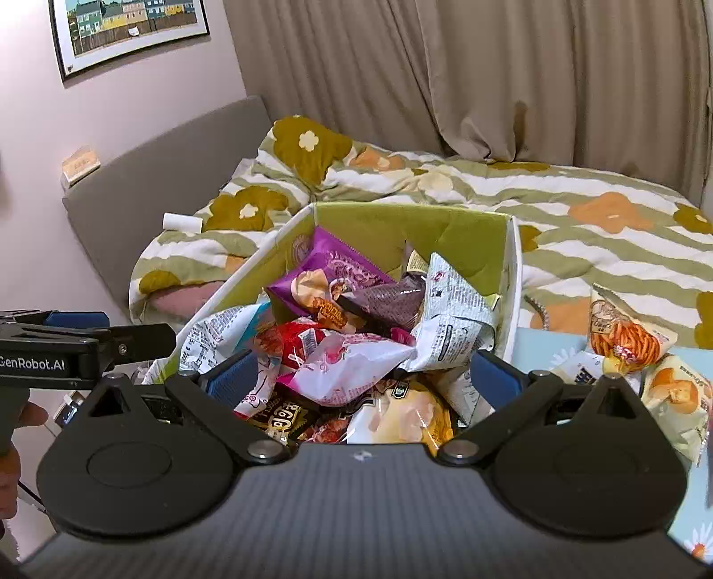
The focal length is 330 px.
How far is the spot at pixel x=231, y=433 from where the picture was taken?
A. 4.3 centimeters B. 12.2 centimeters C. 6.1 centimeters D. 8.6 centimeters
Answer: C. 6.1 centimeters
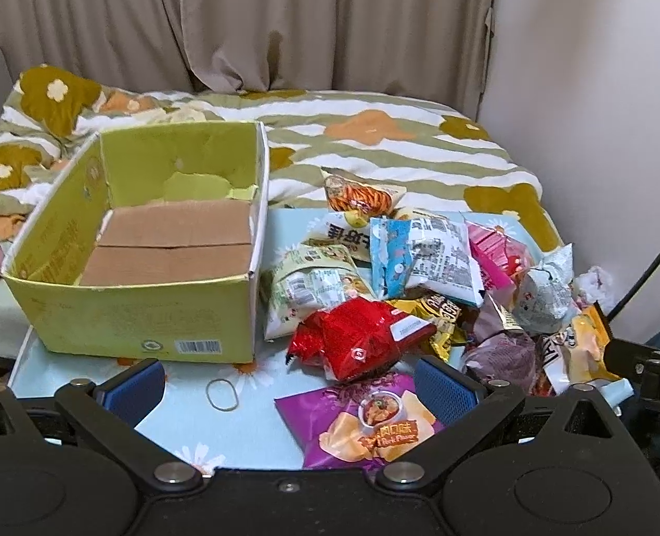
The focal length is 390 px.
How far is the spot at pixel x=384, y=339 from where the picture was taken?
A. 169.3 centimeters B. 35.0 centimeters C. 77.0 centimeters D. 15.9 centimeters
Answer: B. 35.0 centimeters
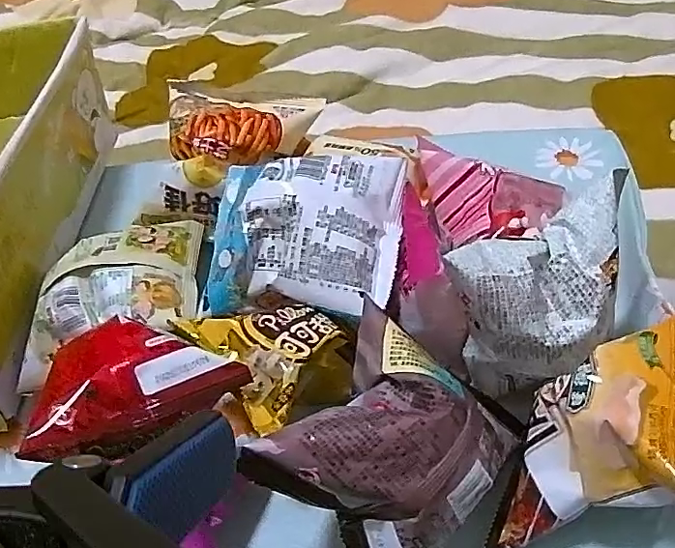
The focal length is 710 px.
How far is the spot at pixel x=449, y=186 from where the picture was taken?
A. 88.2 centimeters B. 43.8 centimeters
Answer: B. 43.8 centimeters
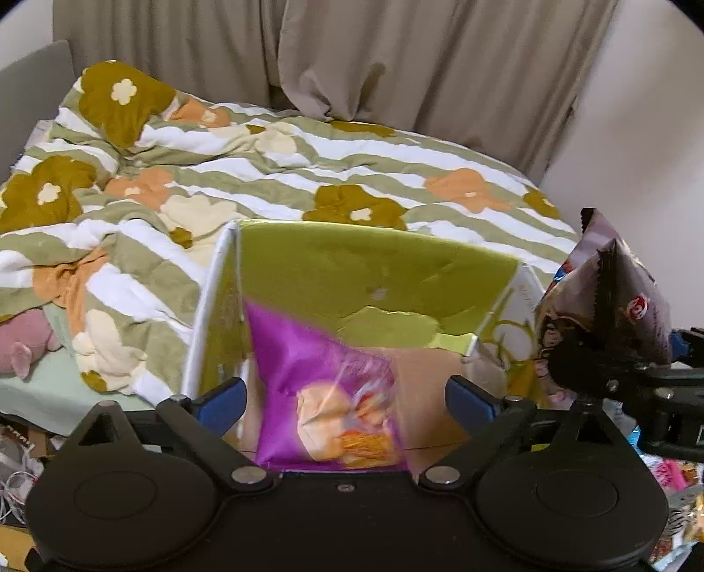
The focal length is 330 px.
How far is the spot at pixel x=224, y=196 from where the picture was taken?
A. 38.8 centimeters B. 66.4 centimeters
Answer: B. 66.4 centimeters
